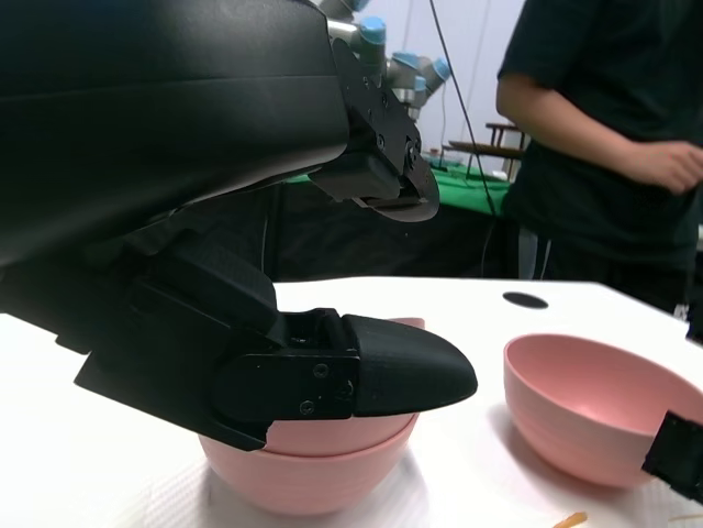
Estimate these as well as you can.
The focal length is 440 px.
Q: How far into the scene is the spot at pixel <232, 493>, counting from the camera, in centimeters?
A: about 22.3 centimeters
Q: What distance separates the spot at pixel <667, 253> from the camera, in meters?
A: about 0.781 meters
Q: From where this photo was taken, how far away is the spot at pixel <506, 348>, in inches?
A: about 11.6 inches
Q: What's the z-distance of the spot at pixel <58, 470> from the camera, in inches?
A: about 8.8 inches
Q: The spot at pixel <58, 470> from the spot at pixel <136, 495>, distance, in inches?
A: about 1.9 inches
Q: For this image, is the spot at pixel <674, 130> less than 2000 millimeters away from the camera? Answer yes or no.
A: yes
